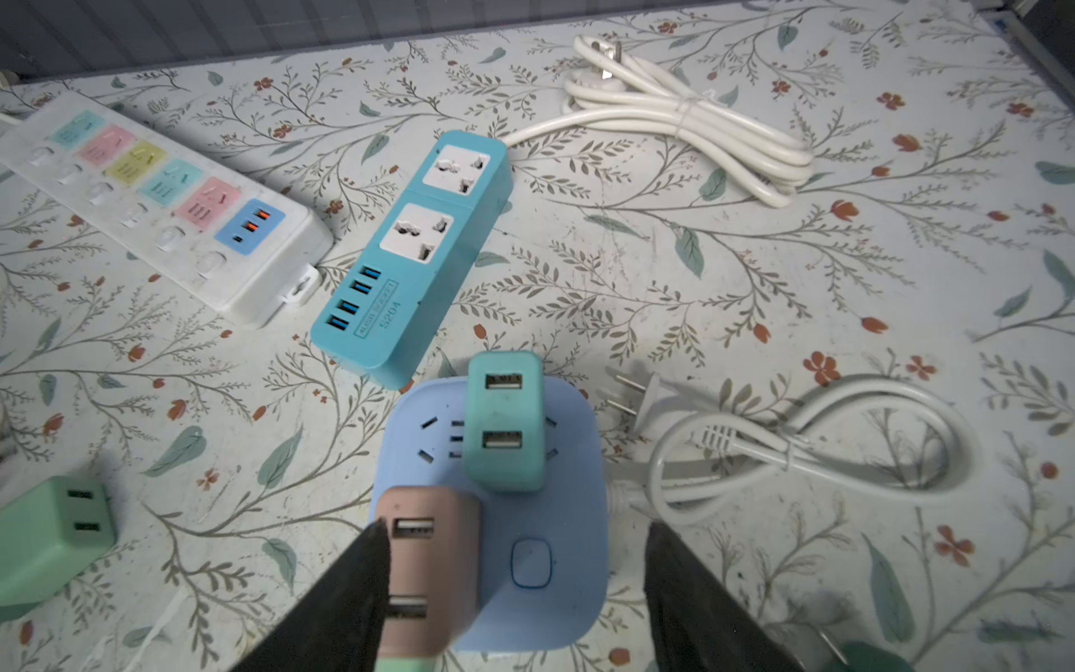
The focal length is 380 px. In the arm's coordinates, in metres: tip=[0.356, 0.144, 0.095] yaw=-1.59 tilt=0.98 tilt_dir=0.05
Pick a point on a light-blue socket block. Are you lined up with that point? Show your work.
Light-blue socket block: at (546, 528)
Spot straight below the gripper: (528, 545)
Error right in the image ≈ 0.007 m
Error up in the image ≈ 0.006 m
Image right, in the arm's axes = (cos(yaw), sin(yaw)) = (cos(-1.59), sin(-1.59)) = (-0.019, -1.000)
Image up, in the arm's axes = (-sin(yaw), cos(yaw)) = (1.000, -0.019)
Move = error right × image right + error up × image up = 0.007 × (-0.019, -1.000) + 0.006 × (1.000, -0.019) = (0.006, -0.007) m
Goal = tip + move = (0.356, 0.144) + (0.006, -0.007) = (0.362, 0.137) m
Distance to move = √(0.006² + (-0.007)²) = 0.009 m
Lined up (within 0.02 m)? 0.009 < 0.02, so yes
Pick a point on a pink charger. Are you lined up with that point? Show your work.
Pink charger: at (431, 516)
Spot straight below the gripper: (528, 545)
Error right in the image ≈ -0.025 m
Error up in the image ≈ 0.008 m
Image right, in the arm's axes = (cos(yaw), sin(yaw)) = (cos(-1.59), sin(-1.59)) = (-0.019, -1.000)
Image up, in the arm's axes = (-sin(yaw), cos(yaw)) = (1.000, -0.019)
Move = error right × image right + error up × image up = -0.025 × (-0.019, -1.000) + 0.008 × (1.000, -0.019) = (0.008, 0.025) m
Goal = tip + move = (0.356, 0.144) + (0.008, 0.025) = (0.364, 0.169) m
Distance to move = √(0.008² + 0.025²) = 0.026 m
Lined up (within 0.02 m)? 0.026 ≥ 0.02, so no
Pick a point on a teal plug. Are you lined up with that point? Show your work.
Teal plug: at (505, 381)
Spot straight below the gripper: (528, 545)
Error right in the image ≈ -0.004 m
Error up in the image ≈ 0.046 m
Image right, in the arm's axes = (cos(yaw), sin(yaw)) = (cos(-1.59), sin(-1.59)) = (-0.019, -1.000)
Image up, in the arm's axes = (-sin(yaw), cos(yaw)) = (1.000, -0.019)
Move = error right × image right + error up × image up = -0.004 × (-0.019, -1.000) + 0.046 × (1.000, -0.019) = (0.046, 0.003) m
Goal = tip + move = (0.356, 0.144) + (0.046, 0.003) = (0.402, 0.147) m
Distance to move = √(0.046² + 0.003²) = 0.046 m
Lined up (within 0.02 m)? 0.046 ≥ 0.02, so no
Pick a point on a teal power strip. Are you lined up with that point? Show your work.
Teal power strip: at (382, 316)
Spot straight below the gripper: (528, 545)
Error right in the image ≈ -0.074 m
Error up in the image ≈ 0.100 m
Image right, in the arm's axes = (cos(yaw), sin(yaw)) = (cos(-1.59), sin(-1.59)) = (-0.019, -1.000)
Image up, in the arm's axes = (-sin(yaw), cos(yaw)) = (1.000, -0.019)
Move = error right × image right + error up × image up = -0.074 × (-0.019, -1.000) + 0.100 × (1.000, -0.019) = (0.101, 0.072) m
Goal = tip + move = (0.356, 0.144) + (0.101, 0.072) = (0.457, 0.216) m
Distance to move = √(0.101² + 0.072²) = 0.124 m
Lined up (within 0.02 m)? 0.124 ≥ 0.02, so no
